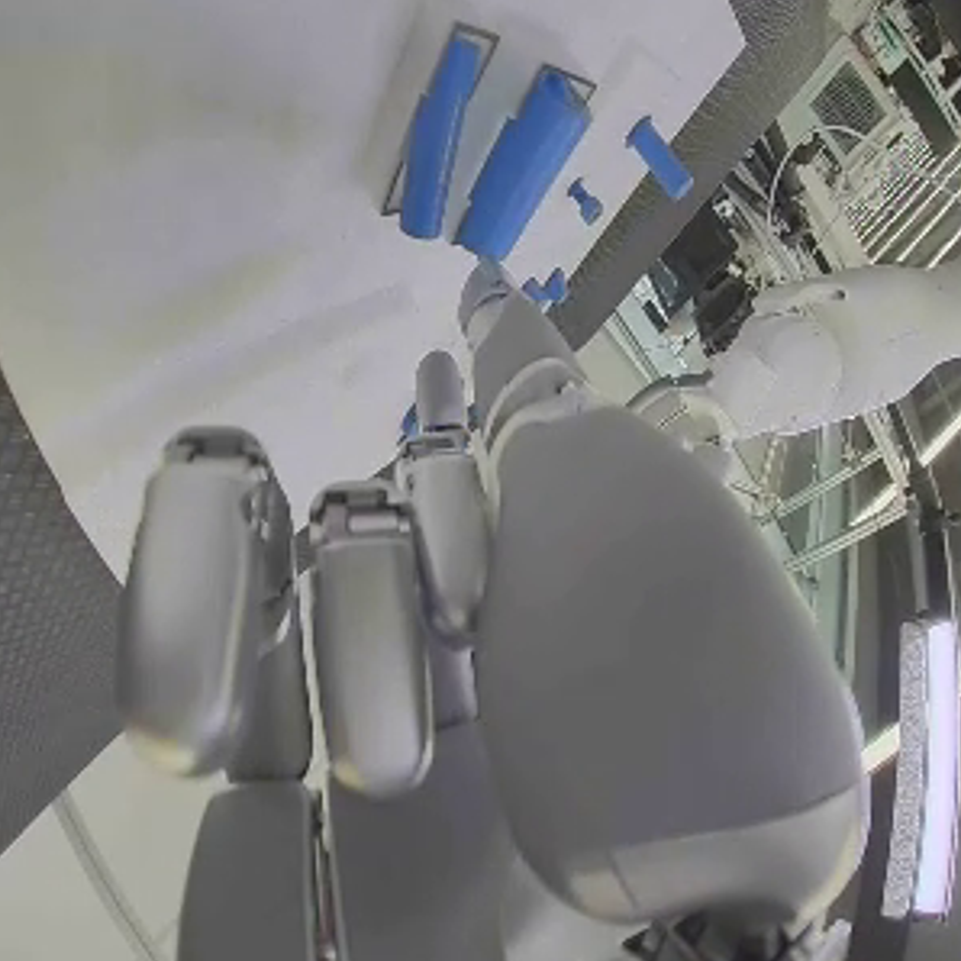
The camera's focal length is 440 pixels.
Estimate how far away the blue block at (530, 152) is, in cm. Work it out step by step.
Real span ≈ 6.4 cm
Edges: (470, 250), (572, 86)
Apparent span = √((572 - 470)² + (250 - 86)²) = 193 px
Distance = focal length · real span / apparent span = 440 · 6.4 / 193 = 14.6 cm
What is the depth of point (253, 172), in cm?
9.1
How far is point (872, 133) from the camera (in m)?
1.63
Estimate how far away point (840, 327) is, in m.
0.33
